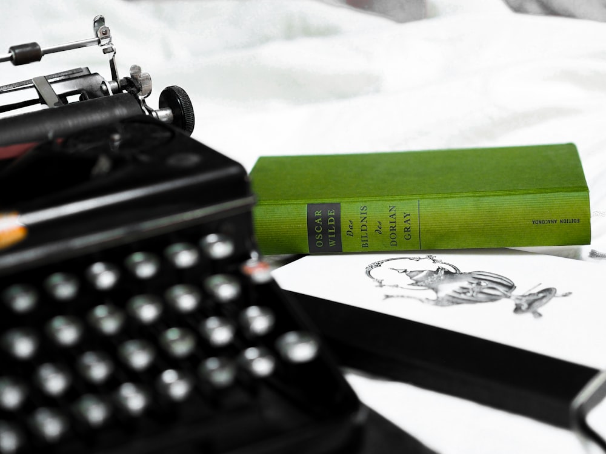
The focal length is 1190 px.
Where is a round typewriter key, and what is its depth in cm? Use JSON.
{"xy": [297, 346], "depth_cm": 48.8}
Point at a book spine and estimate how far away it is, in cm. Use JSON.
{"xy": [423, 223], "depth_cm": 63.9}
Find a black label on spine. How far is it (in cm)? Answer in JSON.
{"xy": [324, 227], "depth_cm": 64.3}
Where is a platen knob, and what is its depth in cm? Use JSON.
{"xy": [178, 107], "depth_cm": 61.6}
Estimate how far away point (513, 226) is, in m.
0.637
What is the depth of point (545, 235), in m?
0.637
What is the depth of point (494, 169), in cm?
67.5
